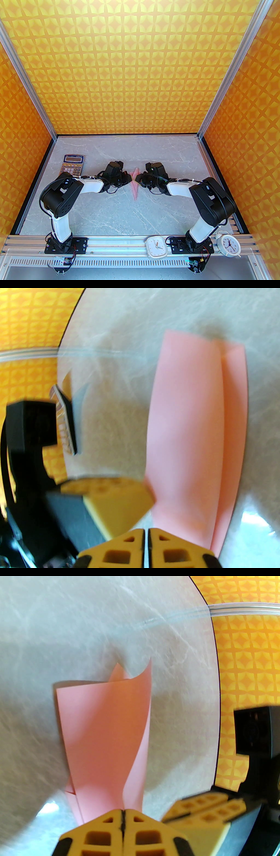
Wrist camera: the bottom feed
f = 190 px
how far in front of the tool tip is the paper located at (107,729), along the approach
0.049 meters.

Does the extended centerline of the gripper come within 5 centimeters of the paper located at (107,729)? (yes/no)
Yes.

